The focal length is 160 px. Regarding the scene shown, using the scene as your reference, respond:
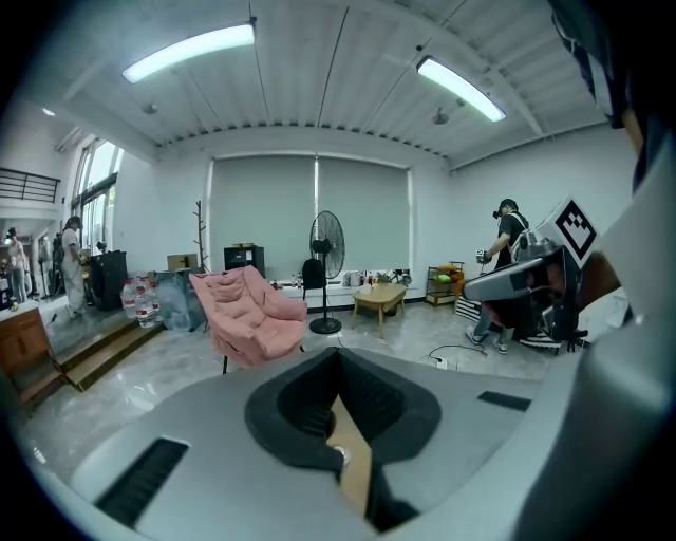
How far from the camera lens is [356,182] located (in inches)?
100.78

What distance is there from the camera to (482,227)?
2313 mm

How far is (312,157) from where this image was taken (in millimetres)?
2361

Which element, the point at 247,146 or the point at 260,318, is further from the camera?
the point at 247,146

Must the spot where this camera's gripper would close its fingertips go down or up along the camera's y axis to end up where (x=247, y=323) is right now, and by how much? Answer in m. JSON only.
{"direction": "down", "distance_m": 0.382}

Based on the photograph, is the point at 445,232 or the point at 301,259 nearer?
the point at 301,259

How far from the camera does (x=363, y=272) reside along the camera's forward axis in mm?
2742

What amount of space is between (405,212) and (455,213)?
1.22 meters

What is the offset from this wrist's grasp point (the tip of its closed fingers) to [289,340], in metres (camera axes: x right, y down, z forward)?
(-0.338, 0.437, 0.928)

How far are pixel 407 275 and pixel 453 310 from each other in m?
1.07

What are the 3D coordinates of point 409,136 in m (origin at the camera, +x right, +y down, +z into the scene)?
(1.231, -2.294, 2.129)

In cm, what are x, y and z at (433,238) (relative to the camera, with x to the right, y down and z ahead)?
(187.1, -62.9, 280.9)

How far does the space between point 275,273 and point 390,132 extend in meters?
3.02

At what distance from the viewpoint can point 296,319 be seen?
1.24 m

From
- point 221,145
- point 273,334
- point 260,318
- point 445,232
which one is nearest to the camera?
point 273,334

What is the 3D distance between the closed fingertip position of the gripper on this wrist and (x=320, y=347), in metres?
1.70

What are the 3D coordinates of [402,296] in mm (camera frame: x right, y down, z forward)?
(955, 377, 2217)

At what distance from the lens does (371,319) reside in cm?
227.8

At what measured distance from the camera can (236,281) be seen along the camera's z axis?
4.152ft

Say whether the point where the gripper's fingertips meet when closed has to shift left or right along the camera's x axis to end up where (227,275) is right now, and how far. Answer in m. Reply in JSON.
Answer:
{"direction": "left", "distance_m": 0.956}

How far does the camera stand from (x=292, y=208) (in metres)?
2.42

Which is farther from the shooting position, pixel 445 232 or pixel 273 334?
pixel 445 232

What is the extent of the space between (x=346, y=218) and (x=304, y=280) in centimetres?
124.4

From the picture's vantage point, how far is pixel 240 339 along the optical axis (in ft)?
2.50

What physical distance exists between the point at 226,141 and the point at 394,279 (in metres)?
3.69

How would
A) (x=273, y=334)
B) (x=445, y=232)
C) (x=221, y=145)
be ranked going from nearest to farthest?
(x=273, y=334) < (x=221, y=145) < (x=445, y=232)

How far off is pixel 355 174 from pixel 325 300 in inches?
85.55
